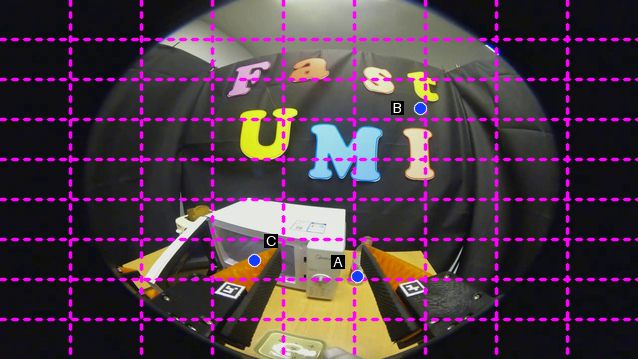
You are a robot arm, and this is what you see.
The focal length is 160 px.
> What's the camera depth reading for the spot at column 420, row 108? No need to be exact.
about 647 millimetres
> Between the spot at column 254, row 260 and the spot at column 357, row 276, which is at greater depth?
the spot at column 357, row 276
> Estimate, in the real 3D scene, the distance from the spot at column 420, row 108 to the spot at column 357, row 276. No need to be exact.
about 921 millimetres
